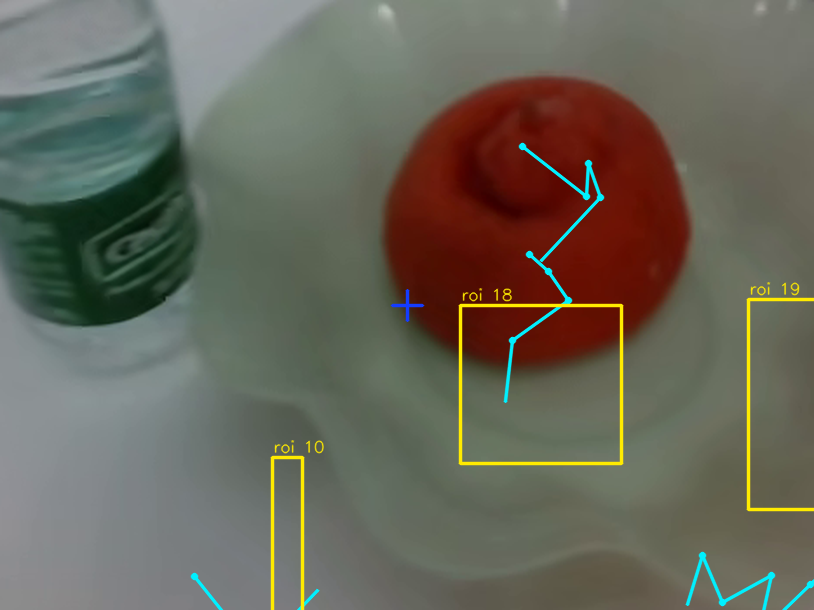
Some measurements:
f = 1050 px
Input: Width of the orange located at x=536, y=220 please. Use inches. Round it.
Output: 3 inches wide.
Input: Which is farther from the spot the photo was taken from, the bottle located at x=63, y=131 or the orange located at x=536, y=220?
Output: The orange, I'd say.
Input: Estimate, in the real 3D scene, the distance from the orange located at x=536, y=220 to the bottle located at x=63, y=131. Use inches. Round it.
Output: About 5 inches.
